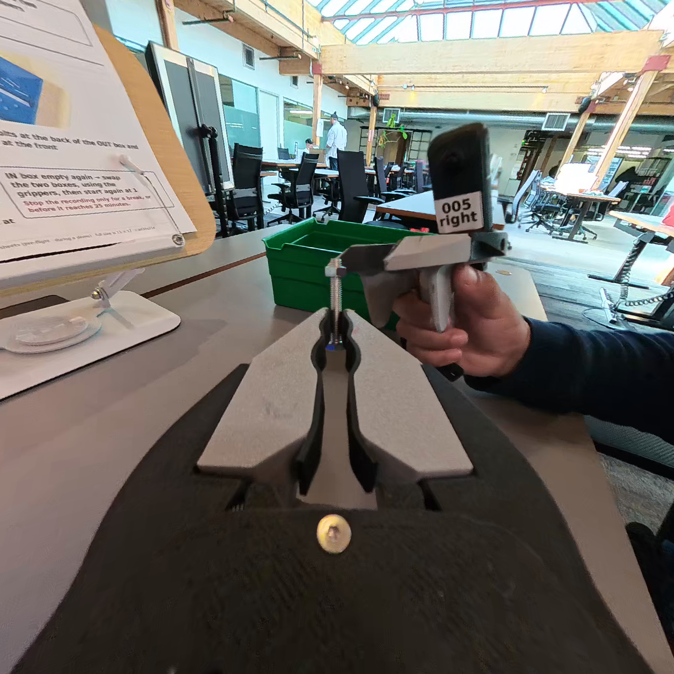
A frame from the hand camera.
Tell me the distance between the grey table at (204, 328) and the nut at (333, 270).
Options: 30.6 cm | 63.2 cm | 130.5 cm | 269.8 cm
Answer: 30.6 cm
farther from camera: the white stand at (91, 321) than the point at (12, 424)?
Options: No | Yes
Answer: Yes
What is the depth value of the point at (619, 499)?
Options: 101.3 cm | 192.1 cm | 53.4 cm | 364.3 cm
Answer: 101.3 cm
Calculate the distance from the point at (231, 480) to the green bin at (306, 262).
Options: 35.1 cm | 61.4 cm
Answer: 35.1 cm
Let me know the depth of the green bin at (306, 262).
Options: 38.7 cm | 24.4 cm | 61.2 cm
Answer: 38.7 cm
